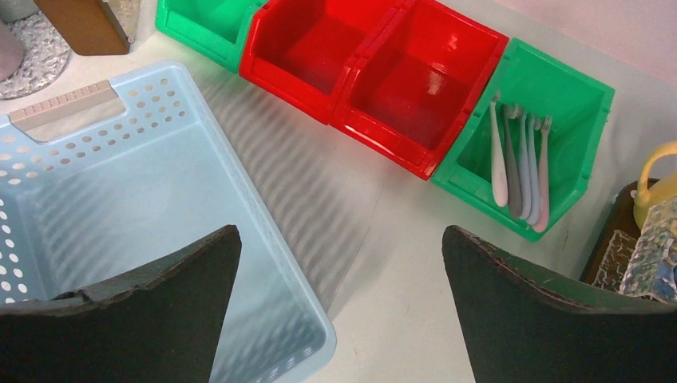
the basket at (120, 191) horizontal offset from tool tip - left: 22 centimetres
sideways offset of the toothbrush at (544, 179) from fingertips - right: 20 centimetres
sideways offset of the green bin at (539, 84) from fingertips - right: 22 centimetres
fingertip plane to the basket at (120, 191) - 14 centimetres
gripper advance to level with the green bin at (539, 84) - 26 centimetres
